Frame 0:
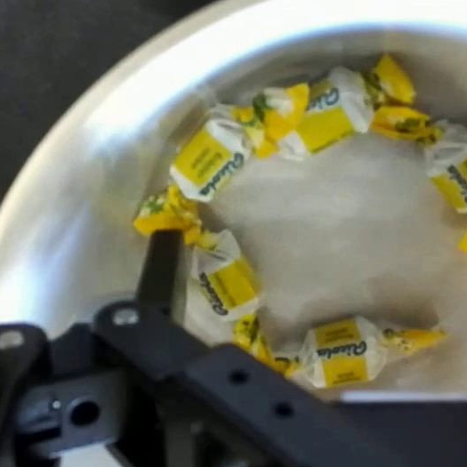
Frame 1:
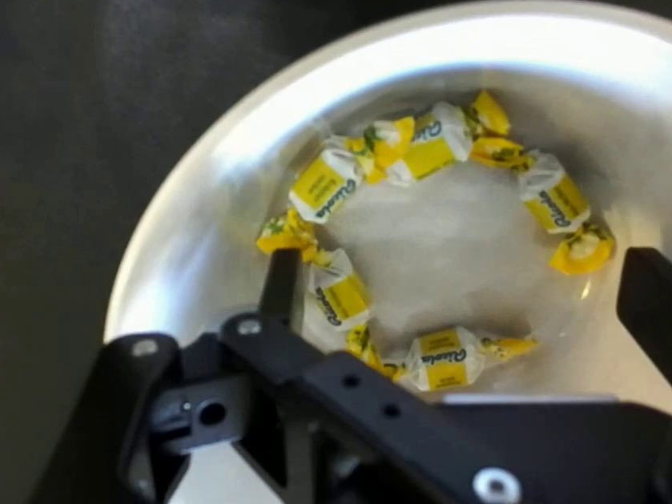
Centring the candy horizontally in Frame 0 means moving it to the left.
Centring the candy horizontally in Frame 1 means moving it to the left.
